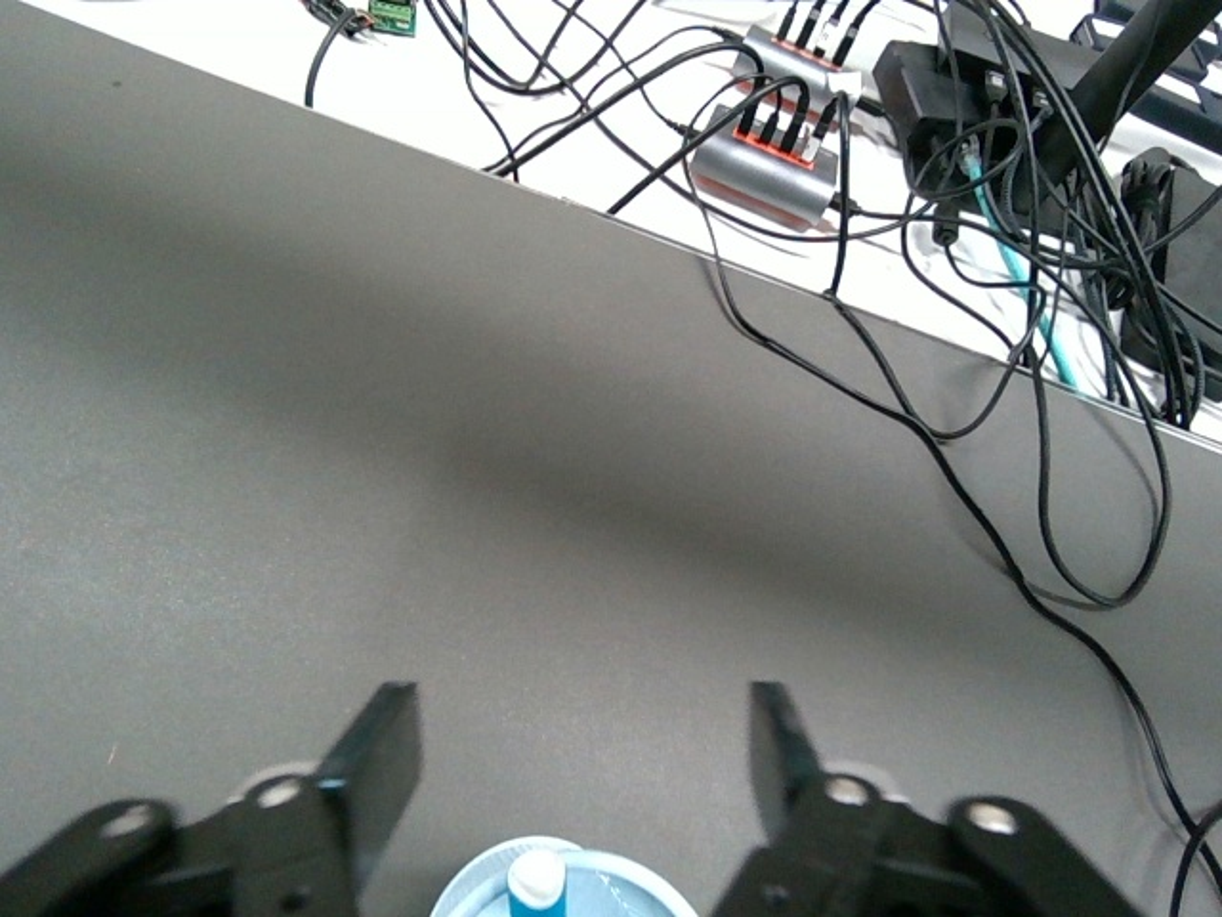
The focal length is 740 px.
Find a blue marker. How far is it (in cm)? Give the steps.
Location: (537, 883)
Endpoints: (506, 882), (566, 882)
Size in pixels = 566 - 506 = 60 px
True size ≈ 1.6 cm
Depth = focal length × true size / size in pixels = 740 × 1.6 / 60 = 19.7 cm
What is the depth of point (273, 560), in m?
0.319
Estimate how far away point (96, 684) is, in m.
0.284
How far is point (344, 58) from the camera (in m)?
0.465
